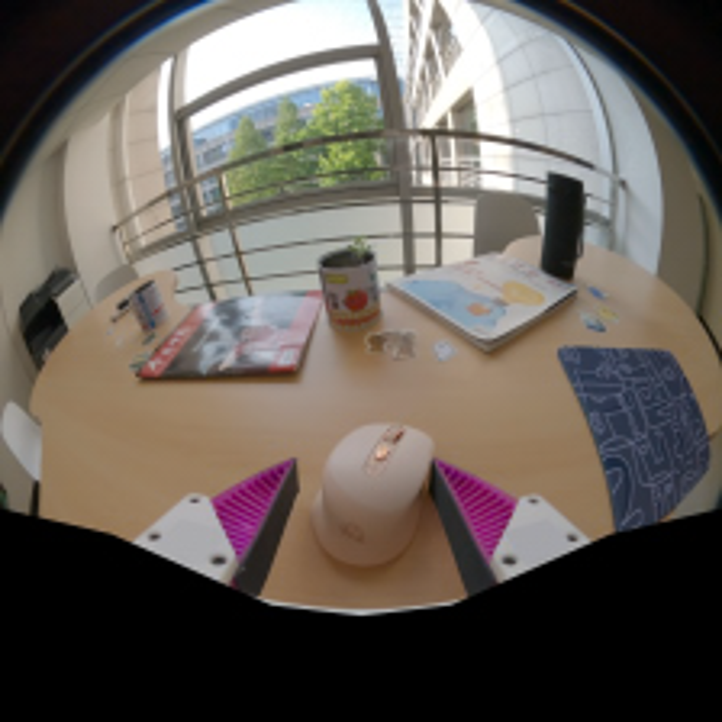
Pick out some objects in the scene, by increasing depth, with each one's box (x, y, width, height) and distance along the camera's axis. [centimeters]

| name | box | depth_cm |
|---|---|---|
| small sticker | [435, 342, 19, 19] | 30.9 |
| tin can | [319, 248, 61, 81] | 32.2 |
| red and black magazine | [139, 290, 183, 90] | 36.6 |
| black cylindrical speaker | [542, 174, 41, 106] | 40.2 |
| tin can | [129, 280, 39, 52] | 43.5 |
| grey chair | [474, 190, 68, 65] | 101.7 |

